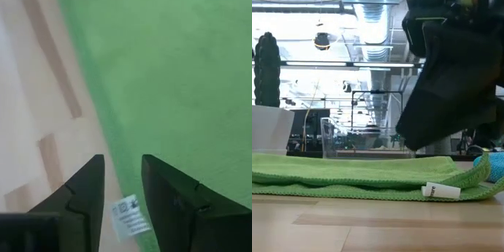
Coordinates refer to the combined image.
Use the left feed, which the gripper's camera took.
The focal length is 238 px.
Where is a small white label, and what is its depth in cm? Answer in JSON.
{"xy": [130, 215], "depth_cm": 14.4}
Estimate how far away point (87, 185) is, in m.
0.073
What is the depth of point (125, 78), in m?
0.168
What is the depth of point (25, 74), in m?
0.211
